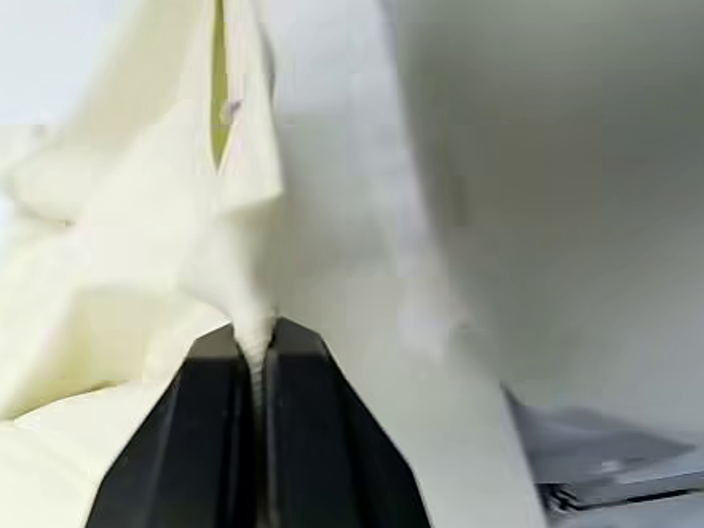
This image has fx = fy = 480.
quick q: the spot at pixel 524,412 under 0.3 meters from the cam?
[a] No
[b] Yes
b
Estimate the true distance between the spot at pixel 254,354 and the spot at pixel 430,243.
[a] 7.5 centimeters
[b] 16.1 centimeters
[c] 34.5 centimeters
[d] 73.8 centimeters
b
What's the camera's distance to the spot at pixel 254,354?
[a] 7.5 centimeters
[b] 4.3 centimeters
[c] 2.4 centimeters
a
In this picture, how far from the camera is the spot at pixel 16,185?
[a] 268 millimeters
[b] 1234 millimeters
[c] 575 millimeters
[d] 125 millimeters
a
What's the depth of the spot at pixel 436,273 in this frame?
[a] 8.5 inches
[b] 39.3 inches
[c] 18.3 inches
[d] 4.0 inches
a
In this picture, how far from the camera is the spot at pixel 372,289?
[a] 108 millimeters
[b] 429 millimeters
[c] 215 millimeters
c
